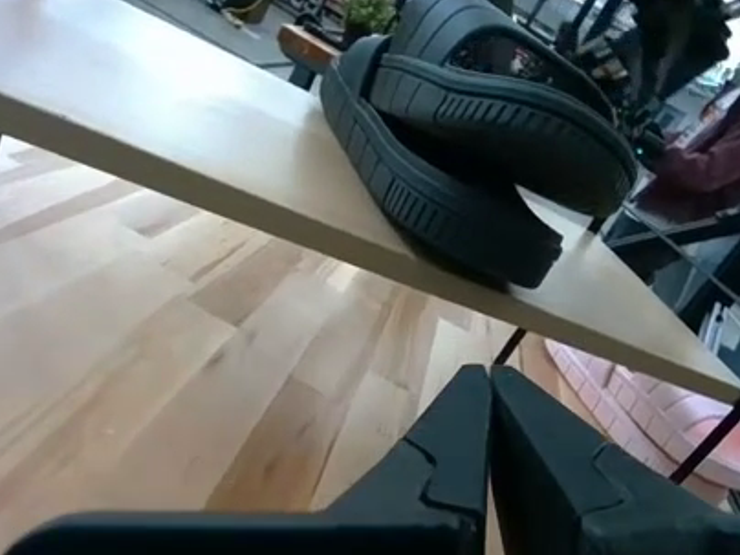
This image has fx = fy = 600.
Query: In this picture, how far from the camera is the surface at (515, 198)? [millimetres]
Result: 225 millimeters
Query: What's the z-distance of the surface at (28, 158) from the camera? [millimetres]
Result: 464 millimeters
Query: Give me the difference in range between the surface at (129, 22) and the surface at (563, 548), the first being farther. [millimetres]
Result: 253 millimeters
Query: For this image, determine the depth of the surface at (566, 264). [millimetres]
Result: 343 millimeters
